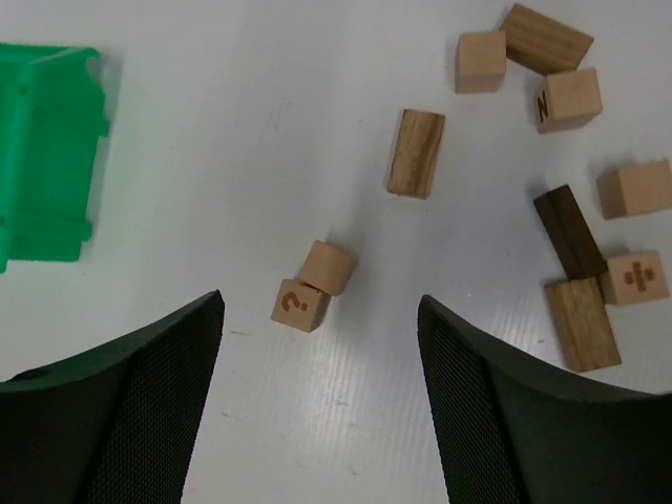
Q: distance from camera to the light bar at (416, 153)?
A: 11.4 in.
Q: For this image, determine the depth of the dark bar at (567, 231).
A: Estimated at 10.2 in.
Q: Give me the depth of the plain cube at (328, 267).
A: The depth is 11.1 in.
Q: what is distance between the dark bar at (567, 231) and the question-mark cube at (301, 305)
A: That's roughly 7.0 in.
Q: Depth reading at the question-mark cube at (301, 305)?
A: I'd say 11.1 in.
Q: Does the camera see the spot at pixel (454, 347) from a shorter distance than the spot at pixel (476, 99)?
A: yes
